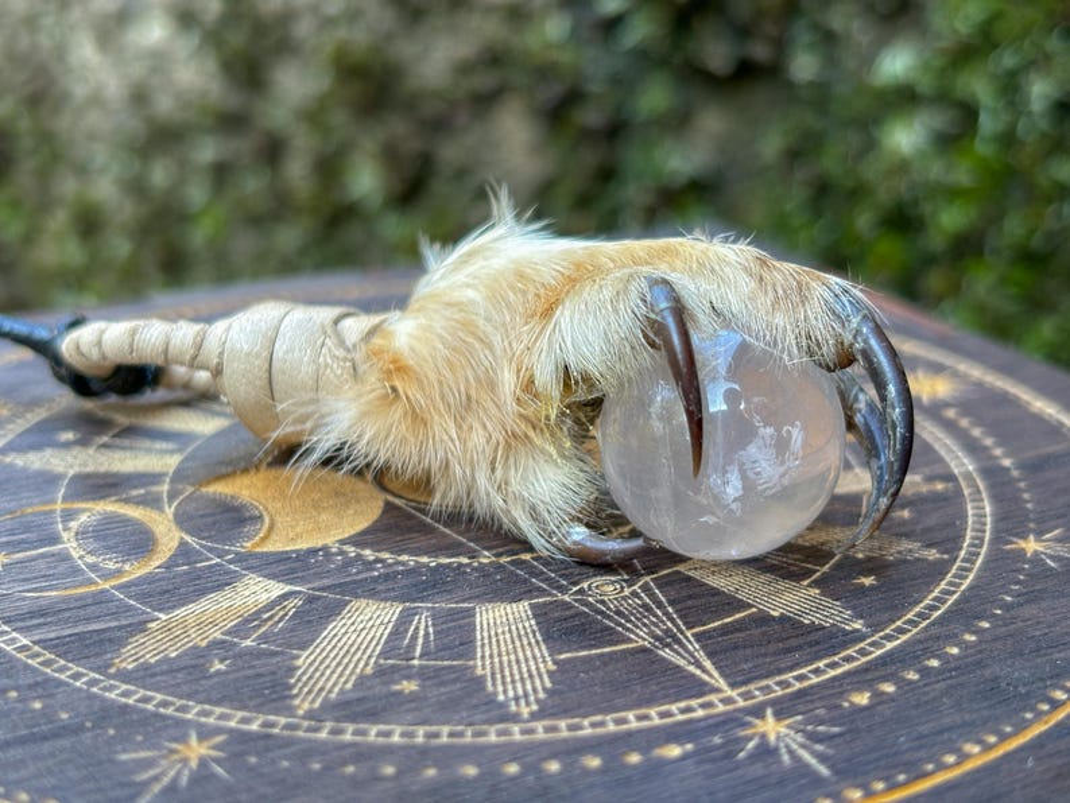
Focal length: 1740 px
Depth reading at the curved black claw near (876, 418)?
~194mm.
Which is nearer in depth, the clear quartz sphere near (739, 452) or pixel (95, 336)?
The clear quartz sphere near (739, 452).
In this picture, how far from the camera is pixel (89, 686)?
~169mm.
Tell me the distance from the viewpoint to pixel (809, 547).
~194mm.
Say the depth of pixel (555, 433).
~194mm.
